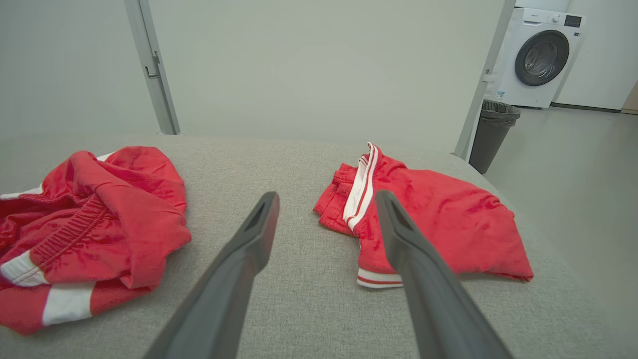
Question: Which of pixel (585, 99) and pixel (165, 290) is at the front, depth-wise?
Answer: pixel (165, 290)

Question: depth of pixel (494, 227)
In millimetres, please. Just the number.
Answer: 254

Question: What's the depth of pixel (349, 185) in this frame, in millimetres? Just the number.
Answer: 303

Question: How far would I have to move to get from pixel (375, 298) to pixel (484, 253) in a straight line, in millimetres? Just the number.
Answer: 112

Question: Could you work out the distance between pixel (349, 185) and pixel (494, 227), in millimetres? Just the number.
Answer: 160

